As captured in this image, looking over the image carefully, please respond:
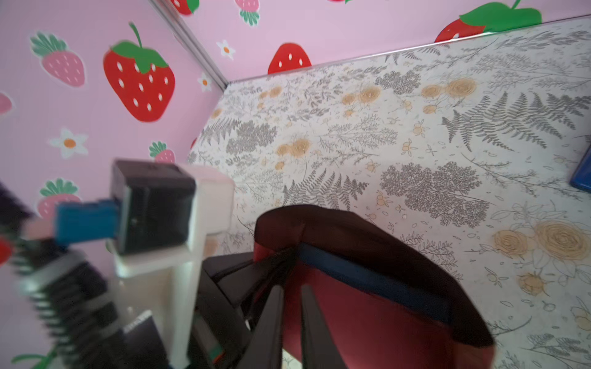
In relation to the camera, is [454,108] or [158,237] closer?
[158,237]

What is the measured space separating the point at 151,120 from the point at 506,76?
2.553 ft

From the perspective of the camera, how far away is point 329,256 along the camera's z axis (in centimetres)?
17.5

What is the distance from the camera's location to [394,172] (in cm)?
32.7

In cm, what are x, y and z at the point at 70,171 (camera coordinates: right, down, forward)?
(-49.4, -1.7, 46.0)

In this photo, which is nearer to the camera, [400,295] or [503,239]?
[400,295]

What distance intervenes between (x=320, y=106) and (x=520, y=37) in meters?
0.34

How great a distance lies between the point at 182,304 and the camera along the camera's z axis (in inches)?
3.81

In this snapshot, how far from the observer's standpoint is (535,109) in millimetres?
283

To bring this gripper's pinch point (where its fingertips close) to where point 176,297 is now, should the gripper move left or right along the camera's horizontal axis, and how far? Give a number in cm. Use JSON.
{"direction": "left", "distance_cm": 5.4}

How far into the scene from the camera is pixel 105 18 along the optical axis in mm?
485

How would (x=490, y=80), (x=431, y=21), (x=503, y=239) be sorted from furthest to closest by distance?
(x=431, y=21) > (x=490, y=80) > (x=503, y=239)

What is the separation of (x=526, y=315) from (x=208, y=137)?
0.67 meters

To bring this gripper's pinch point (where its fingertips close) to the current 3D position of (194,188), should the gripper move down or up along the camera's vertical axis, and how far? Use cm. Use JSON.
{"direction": "up", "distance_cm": 4.7}

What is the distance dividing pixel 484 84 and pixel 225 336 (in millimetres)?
462

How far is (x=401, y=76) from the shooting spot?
0.41m

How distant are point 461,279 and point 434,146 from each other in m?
0.18

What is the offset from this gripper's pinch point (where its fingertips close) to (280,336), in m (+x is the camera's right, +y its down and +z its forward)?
(-0.003, -0.001, -0.025)

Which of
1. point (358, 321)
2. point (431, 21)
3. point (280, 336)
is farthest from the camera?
point (431, 21)

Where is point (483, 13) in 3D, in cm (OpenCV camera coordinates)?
(34.5, -28.1, 37.3)

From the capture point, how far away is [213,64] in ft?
2.31

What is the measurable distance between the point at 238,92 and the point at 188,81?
163 mm

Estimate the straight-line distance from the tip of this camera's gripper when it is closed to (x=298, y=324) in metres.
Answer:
0.08

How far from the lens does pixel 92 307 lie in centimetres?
8.0

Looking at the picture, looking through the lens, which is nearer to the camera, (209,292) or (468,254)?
(209,292)

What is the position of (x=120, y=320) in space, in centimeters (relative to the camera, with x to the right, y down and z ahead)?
(-7.6, 5.8, 9.1)

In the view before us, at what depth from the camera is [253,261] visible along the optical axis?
15.8cm
